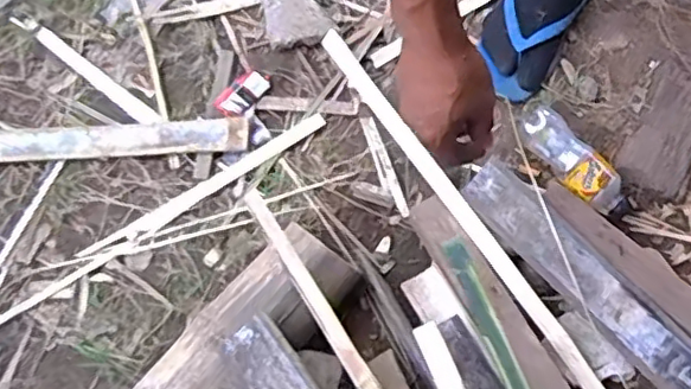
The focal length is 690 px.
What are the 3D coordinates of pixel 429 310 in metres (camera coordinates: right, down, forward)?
(0.100, 0.132, 0.796)

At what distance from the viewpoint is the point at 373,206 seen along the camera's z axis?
0.898 meters

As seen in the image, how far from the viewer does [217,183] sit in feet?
3.117

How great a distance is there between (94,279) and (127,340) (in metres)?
0.092

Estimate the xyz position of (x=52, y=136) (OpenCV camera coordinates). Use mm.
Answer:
(-366, -79, 994)

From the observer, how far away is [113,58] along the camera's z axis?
1.009 meters

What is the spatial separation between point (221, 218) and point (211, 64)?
0.210 m

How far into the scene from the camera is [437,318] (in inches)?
31.12

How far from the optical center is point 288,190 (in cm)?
92.4

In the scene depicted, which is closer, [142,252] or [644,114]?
[644,114]

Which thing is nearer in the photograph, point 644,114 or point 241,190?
point 644,114

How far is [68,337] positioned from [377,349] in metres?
0.388

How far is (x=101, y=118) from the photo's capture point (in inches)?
39.02

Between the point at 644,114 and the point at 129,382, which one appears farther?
the point at 129,382

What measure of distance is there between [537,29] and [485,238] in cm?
28.2

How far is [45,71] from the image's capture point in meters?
1.027

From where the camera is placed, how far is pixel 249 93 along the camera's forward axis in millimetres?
950

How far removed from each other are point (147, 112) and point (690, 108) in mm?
718

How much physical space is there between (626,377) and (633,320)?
7.7 centimetres

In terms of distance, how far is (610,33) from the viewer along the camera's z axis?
2.885 ft

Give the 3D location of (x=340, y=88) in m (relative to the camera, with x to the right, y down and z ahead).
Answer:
(-0.001, -0.142, 0.928)
